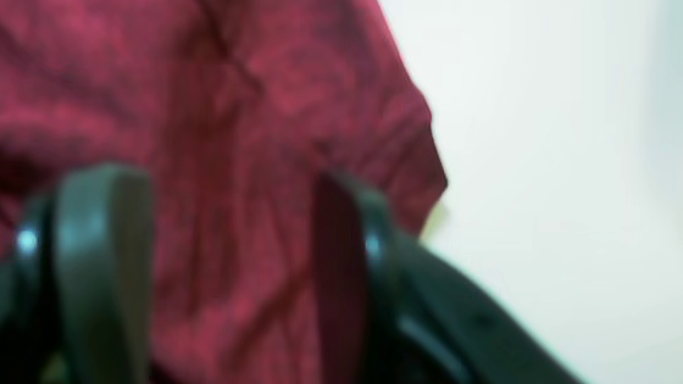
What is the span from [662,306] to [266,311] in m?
0.130

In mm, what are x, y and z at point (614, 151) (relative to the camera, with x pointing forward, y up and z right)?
(223, 11, 81)

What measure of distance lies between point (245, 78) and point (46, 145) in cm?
5.4

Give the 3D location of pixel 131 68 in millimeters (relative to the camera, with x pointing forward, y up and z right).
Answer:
(163, 30, -52)

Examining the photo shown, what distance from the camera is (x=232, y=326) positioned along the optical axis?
0.161 meters

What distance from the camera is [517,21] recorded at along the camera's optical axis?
21.6 centimetres

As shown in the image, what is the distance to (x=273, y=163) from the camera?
0.174 m

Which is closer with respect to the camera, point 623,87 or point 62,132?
point 62,132

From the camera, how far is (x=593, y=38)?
8.86 inches

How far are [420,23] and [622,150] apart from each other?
0.247ft

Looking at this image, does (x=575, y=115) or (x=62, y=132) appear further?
(x=575, y=115)

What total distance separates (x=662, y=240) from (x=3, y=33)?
0.201m

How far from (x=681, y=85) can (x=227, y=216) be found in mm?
154

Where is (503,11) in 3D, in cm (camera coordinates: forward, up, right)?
(21.5, 5.2, 4.6)

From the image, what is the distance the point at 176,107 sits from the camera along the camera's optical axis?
0.166 metres

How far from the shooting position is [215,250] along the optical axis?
164 mm

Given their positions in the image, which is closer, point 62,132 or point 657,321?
point 62,132

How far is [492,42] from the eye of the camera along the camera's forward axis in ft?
0.695

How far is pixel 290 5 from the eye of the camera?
0.594 ft

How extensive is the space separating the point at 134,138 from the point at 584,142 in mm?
136

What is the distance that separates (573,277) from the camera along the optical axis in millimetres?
212
